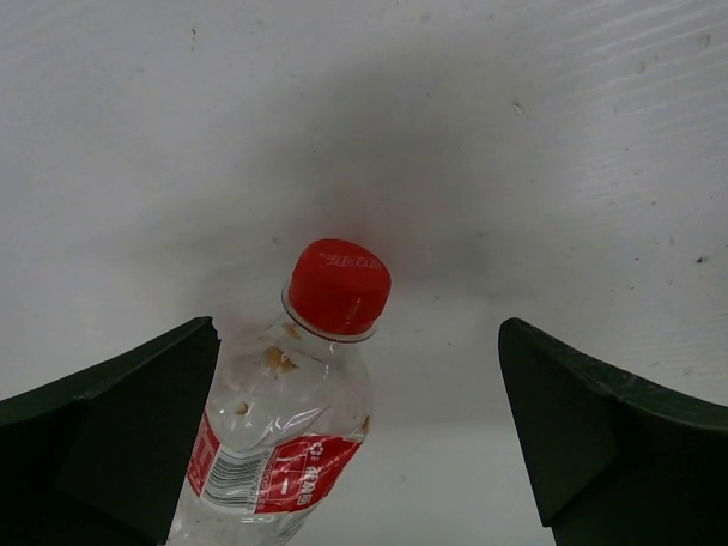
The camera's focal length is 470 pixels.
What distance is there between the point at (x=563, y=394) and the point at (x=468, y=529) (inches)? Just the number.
7.1
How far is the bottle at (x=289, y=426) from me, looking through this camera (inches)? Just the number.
6.1
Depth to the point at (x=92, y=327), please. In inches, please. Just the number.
8.6
